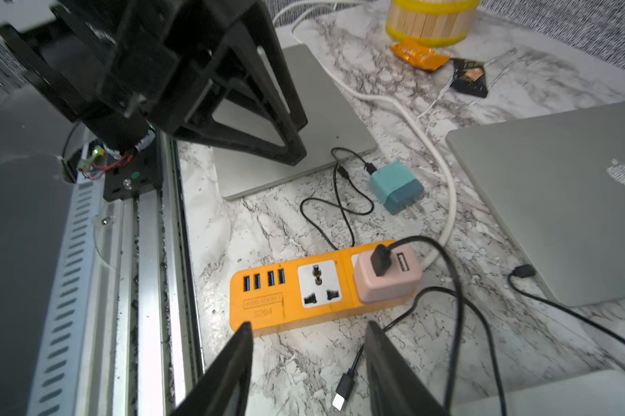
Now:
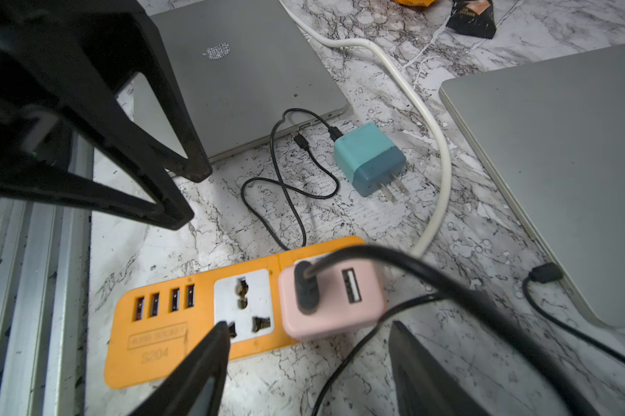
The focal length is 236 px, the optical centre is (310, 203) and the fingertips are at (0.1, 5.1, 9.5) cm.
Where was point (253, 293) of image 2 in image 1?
[325, 276]
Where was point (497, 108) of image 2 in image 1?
[490, 153]
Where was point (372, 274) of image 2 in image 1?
[414, 257]
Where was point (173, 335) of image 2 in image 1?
[273, 300]
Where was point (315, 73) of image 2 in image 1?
[351, 120]
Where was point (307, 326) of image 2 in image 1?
[379, 282]
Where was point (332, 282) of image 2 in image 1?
[391, 260]
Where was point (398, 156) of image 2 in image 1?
[418, 186]
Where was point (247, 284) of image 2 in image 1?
[320, 269]
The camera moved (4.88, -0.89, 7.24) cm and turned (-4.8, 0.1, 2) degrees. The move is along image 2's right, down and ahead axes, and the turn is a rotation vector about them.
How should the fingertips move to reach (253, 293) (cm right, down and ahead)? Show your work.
Same point in image 1: (325, 276)
Lens distortion: small
With the camera's turn undone = (325, 276) rotated by (4.8, -0.1, -2) degrees = (326, 254)
Shift in x = 326 - 253 = 73 px
Pixels from centre = 326 - 310 = 16 px
Depth = (focal length * move right - pixels from centre * move ahead) / shift = (236 * 4.88 - 16 * 7.24) / 73 = (1151.68 - 115.84) / 73 = 1035.84 / 73 = 14.2 cm
Right of the camera ~ -3.4 cm
Down from the camera ~ 5.0 cm
Offset = (right, down, depth) - fingertips = (-3.4, 5.0, 14.2) - (0.1, 5.1, 9.5) = (-3.5, -0.1, 4.7) cm
Between the fingers? no
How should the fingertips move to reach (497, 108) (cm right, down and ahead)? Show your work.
Same point in image 1: (490, 153)
Lens distortion: small, but non-square pixels can throw off triangulation
Estimated depth ~ 21.8 cm
Right of the camera ~ 17.3 cm
Down from the camera ~ -8.2 cm
Offset = (right, down, depth) - fingertips = (17.3, -8.2, 21.8) - (0.1, 5.1, 9.5) = (17.2, -13.3, 12.3) cm
Between the fingers? no
